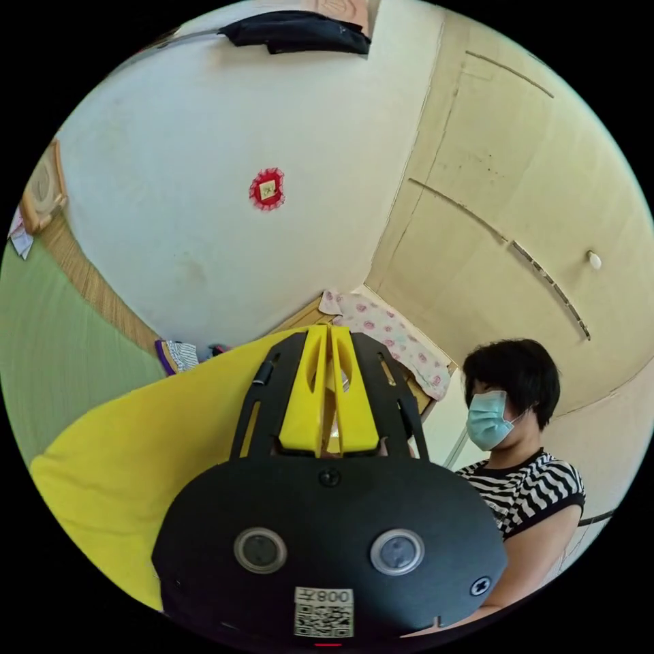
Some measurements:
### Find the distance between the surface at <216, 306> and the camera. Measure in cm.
roughly 125.5cm

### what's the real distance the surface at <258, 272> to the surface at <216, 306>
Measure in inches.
roughly 16.0in

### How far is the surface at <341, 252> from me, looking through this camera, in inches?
roughly 80.5in

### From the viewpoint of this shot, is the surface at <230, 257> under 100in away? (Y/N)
Y

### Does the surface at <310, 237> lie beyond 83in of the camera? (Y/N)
N

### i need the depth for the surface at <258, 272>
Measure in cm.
roughly 137.4cm

